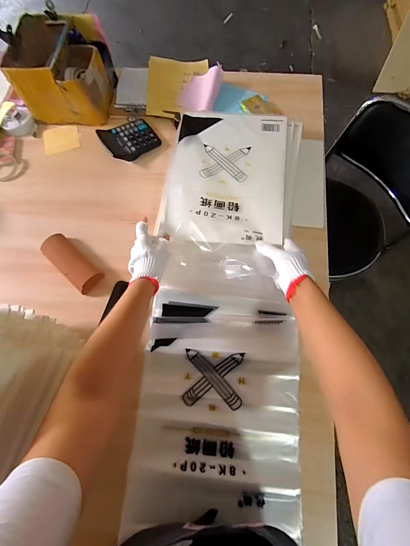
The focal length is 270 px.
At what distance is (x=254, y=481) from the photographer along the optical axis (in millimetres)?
469

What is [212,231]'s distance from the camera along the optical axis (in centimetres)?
57.7

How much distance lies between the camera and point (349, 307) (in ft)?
4.998

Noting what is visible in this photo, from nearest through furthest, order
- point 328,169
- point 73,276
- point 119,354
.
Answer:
point 119,354, point 73,276, point 328,169

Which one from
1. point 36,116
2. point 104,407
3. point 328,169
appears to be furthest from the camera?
point 328,169

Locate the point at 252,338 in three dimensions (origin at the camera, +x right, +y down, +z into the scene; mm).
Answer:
(94, 132, 547)

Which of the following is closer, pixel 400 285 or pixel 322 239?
pixel 322 239

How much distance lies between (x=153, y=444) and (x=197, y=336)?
8.19 inches

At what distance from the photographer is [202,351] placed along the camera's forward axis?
0.540 metres

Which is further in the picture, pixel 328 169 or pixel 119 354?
pixel 328 169

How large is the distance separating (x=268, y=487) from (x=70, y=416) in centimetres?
36.8

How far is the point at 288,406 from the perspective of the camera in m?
0.508

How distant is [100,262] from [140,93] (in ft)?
1.854

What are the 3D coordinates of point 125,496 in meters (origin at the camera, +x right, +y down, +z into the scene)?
(-0.135, 0.377, 0.461)

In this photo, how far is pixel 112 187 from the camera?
2.353 feet

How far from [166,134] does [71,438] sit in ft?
2.435

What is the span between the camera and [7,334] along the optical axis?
1.092ft

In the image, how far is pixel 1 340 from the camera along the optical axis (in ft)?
1.049

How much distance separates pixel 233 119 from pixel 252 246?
14.84 inches

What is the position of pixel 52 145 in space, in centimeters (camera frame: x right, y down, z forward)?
(-44.5, -37.2, 79.6)

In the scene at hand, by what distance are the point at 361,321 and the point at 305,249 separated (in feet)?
3.415

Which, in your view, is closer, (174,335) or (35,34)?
(174,335)

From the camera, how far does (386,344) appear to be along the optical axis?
54.03 inches
